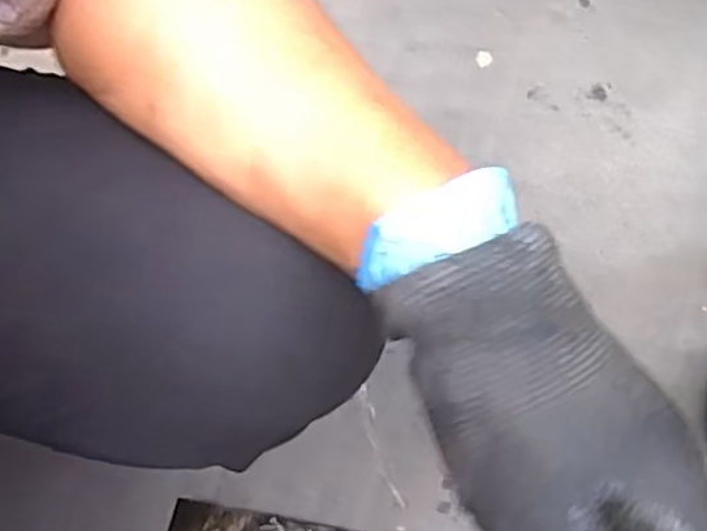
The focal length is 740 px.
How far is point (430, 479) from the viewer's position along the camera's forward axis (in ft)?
1.99

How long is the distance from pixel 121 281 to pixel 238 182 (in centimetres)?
5.9

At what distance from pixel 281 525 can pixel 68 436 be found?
308 millimetres

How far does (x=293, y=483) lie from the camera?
2.053 feet

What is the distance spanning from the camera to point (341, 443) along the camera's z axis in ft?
2.07

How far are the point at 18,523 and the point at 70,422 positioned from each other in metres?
0.39

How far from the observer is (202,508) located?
0.62 meters

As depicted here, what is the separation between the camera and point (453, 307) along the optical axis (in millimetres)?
194

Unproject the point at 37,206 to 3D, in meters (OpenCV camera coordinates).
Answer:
(-0.113, -0.021, 0.290)

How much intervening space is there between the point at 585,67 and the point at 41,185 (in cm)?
58.8

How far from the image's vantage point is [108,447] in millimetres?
332

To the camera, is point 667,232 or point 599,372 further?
point 667,232

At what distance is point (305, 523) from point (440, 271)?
18.08 inches

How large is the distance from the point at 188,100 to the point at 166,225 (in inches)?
1.87

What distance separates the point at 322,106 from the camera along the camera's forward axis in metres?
0.24

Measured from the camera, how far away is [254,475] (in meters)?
0.63

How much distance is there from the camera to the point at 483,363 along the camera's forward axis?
0.19 metres

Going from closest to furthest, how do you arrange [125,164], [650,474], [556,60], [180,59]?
[650,474] → [180,59] → [125,164] → [556,60]

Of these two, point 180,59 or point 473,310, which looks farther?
point 180,59

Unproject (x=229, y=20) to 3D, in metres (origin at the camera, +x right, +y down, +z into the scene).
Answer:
(-0.041, -0.083, 0.266)

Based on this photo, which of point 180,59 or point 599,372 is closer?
point 599,372

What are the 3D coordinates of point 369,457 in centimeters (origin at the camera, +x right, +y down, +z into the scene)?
(1.5, 16.4, 62.4)

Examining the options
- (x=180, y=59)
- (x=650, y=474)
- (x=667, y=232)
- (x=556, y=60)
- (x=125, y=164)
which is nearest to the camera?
(x=650, y=474)
